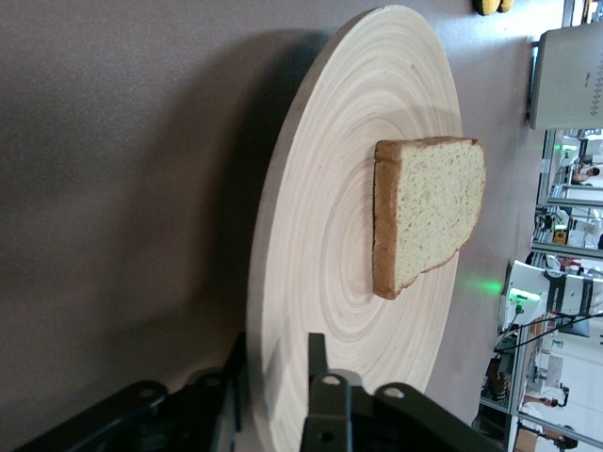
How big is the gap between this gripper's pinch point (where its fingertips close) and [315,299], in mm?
47

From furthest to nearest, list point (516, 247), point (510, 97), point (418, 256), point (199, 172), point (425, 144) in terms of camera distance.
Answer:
1. point (516, 247)
2. point (510, 97)
3. point (418, 256)
4. point (425, 144)
5. point (199, 172)

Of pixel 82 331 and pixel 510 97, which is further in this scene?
pixel 510 97

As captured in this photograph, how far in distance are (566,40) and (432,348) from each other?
926 mm

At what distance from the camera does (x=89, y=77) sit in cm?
11.8

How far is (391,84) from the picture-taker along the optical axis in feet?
0.746

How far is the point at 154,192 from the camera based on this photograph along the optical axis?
142mm

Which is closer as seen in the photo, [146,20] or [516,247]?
[146,20]

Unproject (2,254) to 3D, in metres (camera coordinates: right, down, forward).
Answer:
(-0.088, 0.007, 0.106)

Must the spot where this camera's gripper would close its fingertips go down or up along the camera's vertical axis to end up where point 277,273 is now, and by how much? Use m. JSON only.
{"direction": "up", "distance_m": 0.045}

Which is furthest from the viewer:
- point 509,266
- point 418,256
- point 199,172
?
point 509,266

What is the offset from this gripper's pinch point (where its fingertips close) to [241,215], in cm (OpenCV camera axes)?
(-2.1, -7.0, 1.7)

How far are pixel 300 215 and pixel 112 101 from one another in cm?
8.6

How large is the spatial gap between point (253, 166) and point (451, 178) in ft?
0.594

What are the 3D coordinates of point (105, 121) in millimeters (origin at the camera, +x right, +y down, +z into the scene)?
(-68, -37, 124)

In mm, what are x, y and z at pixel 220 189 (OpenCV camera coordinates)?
(-38, -19, 168)

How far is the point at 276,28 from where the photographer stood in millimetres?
183

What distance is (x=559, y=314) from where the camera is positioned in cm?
105.3

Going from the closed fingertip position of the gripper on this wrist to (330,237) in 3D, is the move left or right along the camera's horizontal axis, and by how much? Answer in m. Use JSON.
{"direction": "right", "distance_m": 0.025}

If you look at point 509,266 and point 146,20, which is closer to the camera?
point 146,20

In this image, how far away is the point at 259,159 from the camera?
0.186m

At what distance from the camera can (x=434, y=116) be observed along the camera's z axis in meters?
0.290

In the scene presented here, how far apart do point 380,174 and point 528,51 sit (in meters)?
0.870

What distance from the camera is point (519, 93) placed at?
0.843 metres

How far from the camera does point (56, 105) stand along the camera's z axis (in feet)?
0.366

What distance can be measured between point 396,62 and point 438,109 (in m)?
0.089

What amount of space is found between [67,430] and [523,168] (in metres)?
1.237
